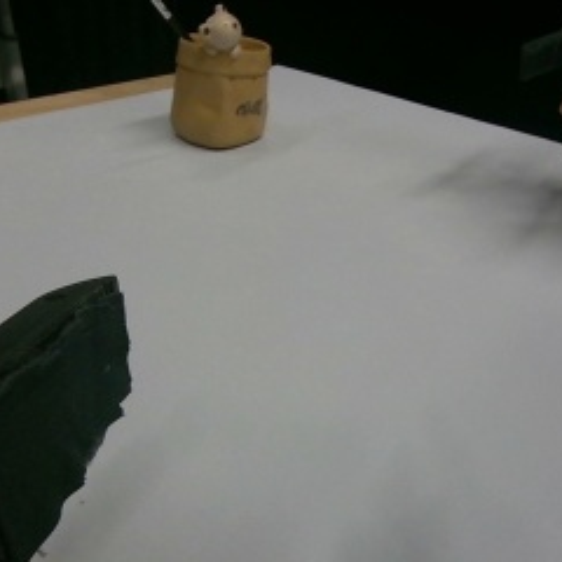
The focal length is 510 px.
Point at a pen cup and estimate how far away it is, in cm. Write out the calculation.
Pixel: (221, 80)
Opposite edges: (216, 146), (223, 52)
Size in pixels = sqrt((223 - 216)^2 + (146 - 52)^2) = 94 px
Physical size: about 7.1 cm
Distance = focal length * physical size / size in pixels = 510 * 7.1 / 94 = 38.5 cm
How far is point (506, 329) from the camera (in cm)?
27.6
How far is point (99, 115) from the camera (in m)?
0.458
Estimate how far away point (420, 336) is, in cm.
26.0
